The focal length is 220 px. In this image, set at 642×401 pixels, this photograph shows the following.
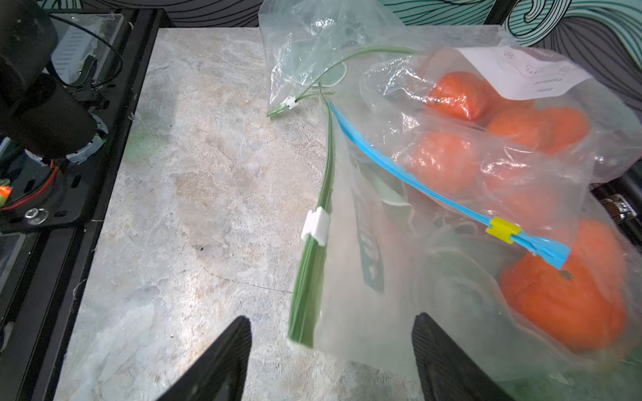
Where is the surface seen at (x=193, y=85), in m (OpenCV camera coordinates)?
(-0.196, -0.155, 0.329)

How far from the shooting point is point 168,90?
31.9 cm

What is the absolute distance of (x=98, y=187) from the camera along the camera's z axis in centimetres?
23.9

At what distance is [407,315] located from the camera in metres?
0.204

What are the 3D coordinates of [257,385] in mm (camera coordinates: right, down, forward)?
(-54, 135, 175)

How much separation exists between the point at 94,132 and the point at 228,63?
20.0 cm

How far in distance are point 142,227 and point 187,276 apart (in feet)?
0.233

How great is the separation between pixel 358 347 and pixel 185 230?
0.195 meters

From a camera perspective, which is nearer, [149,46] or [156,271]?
[156,271]

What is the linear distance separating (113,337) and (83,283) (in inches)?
2.25

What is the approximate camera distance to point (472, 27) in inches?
21.19

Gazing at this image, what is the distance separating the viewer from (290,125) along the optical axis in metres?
0.307

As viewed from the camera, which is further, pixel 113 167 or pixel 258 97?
pixel 258 97

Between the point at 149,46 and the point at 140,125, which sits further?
the point at 149,46

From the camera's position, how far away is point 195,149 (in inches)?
10.86

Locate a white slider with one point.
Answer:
(315, 228)

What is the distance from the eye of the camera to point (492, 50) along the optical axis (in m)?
0.230

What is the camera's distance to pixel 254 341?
188 mm
